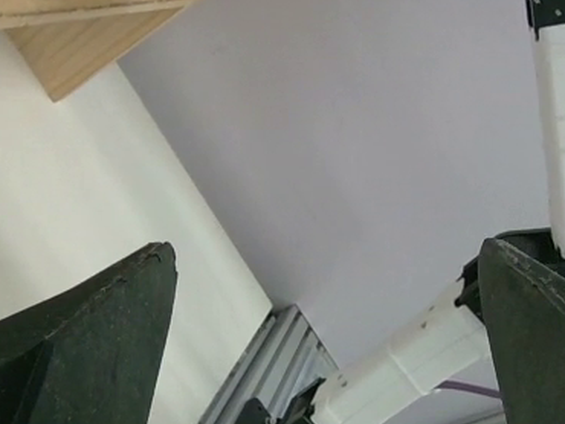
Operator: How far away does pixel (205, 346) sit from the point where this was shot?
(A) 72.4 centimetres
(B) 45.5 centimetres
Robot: (A) 72.4 centimetres
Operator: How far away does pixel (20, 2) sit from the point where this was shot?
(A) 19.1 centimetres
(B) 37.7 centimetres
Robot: (B) 37.7 centimetres
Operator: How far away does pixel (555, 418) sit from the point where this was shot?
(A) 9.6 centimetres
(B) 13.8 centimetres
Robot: (A) 9.6 centimetres
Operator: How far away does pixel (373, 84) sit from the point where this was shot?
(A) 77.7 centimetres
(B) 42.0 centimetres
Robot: (A) 77.7 centimetres
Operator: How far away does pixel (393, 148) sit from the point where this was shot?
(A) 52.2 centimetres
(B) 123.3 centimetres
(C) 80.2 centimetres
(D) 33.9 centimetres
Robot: (C) 80.2 centimetres
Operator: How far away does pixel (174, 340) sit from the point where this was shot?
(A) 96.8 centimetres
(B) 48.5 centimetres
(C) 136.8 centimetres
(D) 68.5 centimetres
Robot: (D) 68.5 centimetres
